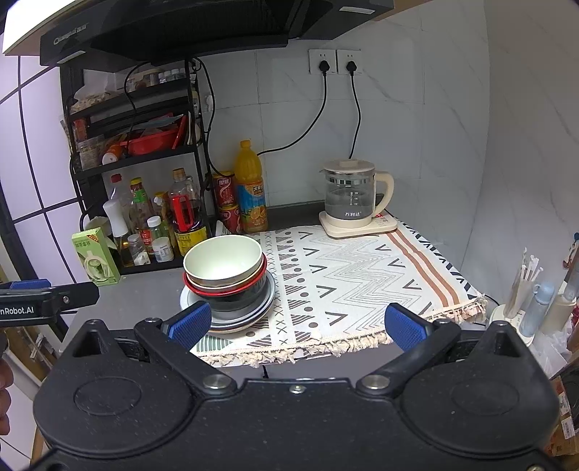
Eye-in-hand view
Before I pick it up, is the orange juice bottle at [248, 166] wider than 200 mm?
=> no
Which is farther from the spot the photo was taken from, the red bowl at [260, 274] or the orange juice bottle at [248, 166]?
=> the orange juice bottle
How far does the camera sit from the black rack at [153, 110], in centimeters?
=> 65.1 cm
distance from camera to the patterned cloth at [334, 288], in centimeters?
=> 59.9 cm
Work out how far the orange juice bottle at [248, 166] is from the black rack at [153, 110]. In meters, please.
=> 0.344 m
